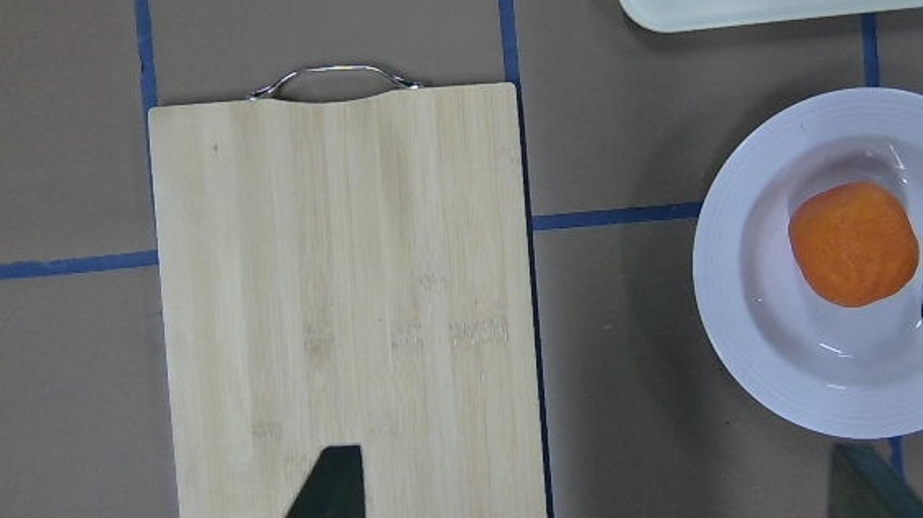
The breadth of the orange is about 3 in.
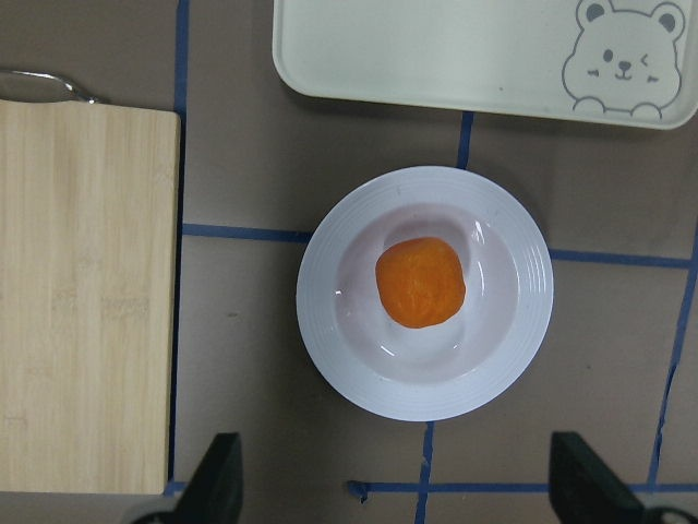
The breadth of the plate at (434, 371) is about 9 in.
